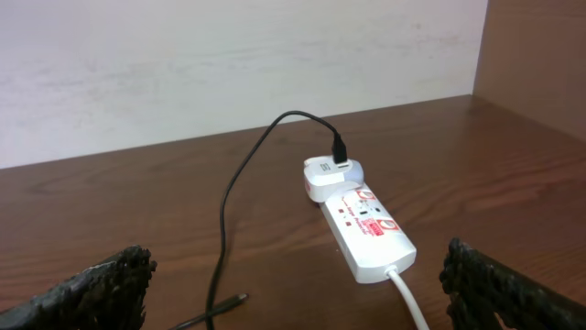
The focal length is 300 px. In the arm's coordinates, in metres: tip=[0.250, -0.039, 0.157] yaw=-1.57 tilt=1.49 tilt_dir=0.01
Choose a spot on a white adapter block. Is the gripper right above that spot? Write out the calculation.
White adapter block: pixel (377, 247)
Where the gripper would land: below the image
Error right in the image: about 0.067 m
Error up in the image: about 0.144 m
Image right, in the arm's axes = (cos(yaw), sin(yaw)) = (cos(-1.57), sin(-1.57)) = (0.001, -1.000)
Image up, in the arm's axes = (-sin(yaw), cos(yaw)) = (1.000, 0.001)
Move = error right * image right + error up * image up = 0.067 * (0.001, -1.000) + 0.144 * (1.000, 0.001) = (0.144, -0.067) m
Goal = tip + move = (0.250, -0.039) + (0.144, -0.067) = (0.394, -0.106) m
Distance to move = sqrt(0.144^2 + (-0.067)^2) = 0.159 m
Lined up (within 0.02 m)? 0.159 >= 0.02, so no
